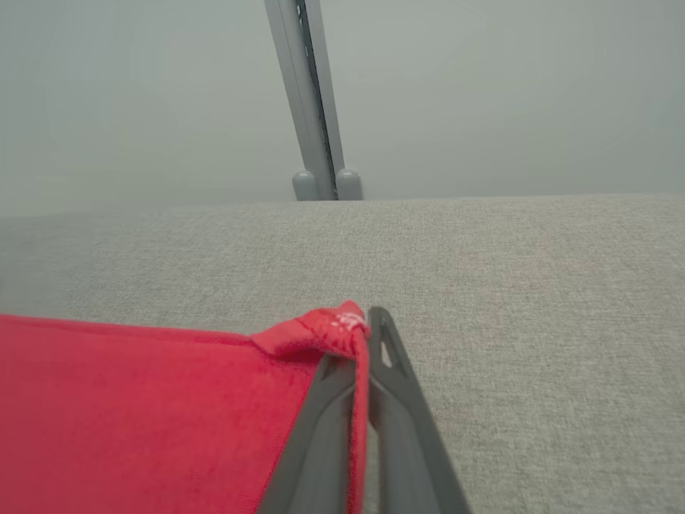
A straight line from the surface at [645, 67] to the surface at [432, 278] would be 46.3 cm long.
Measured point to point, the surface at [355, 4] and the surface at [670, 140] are 44.6 cm apart.
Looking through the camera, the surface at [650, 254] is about 19.4 cm away.
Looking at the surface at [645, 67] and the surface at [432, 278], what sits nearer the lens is the surface at [432, 278].
